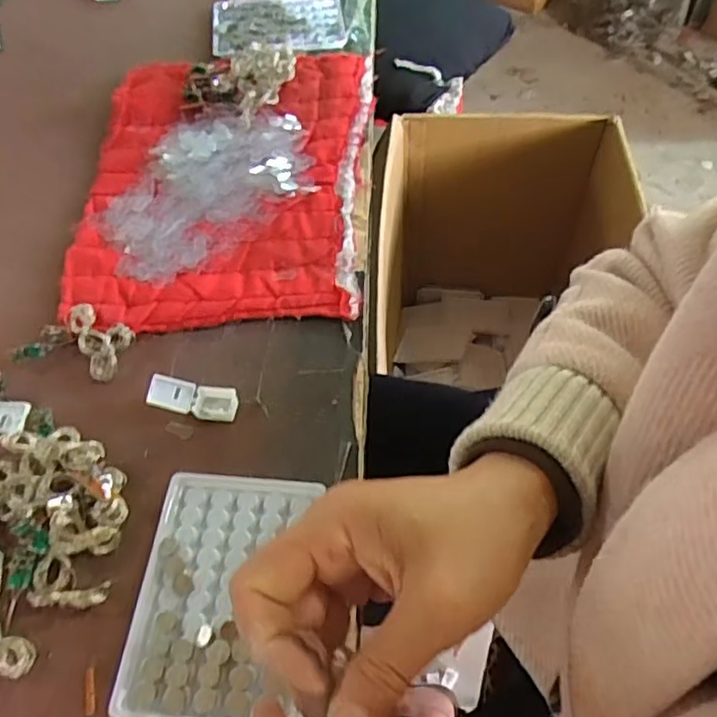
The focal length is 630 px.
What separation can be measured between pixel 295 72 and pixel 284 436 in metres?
0.374

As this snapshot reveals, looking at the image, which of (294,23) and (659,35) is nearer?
(294,23)

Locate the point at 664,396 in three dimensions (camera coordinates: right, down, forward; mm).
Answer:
(118, 15, 236)

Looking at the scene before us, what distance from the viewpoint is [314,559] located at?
0.221 m

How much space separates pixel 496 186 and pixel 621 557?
2.920 ft

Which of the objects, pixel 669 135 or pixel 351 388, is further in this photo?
pixel 669 135

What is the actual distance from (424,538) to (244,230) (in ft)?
1.099

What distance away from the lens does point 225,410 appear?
407mm

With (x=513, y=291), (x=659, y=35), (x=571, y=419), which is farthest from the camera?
(x=659, y=35)

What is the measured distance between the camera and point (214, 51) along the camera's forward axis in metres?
0.629

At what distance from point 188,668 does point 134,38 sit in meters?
0.615

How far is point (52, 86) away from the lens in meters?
0.620

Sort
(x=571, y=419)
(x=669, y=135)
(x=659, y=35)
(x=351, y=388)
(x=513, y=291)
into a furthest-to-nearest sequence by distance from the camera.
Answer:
1. (x=659, y=35)
2. (x=669, y=135)
3. (x=513, y=291)
4. (x=351, y=388)
5. (x=571, y=419)

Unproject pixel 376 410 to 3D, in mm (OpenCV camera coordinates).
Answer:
(17, 47, 569)

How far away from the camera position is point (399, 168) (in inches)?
38.20

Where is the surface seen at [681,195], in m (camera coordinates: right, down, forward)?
(0.784, -0.394, 1.498)

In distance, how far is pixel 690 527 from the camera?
0.196 metres

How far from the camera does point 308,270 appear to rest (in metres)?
0.465

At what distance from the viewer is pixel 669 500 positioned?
0.693 feet

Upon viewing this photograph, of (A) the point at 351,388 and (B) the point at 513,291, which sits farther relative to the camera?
(B) the point at 513,291

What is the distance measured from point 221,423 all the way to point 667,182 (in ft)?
4.786

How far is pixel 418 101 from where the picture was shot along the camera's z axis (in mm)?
942

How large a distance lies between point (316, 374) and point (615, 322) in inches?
7.73
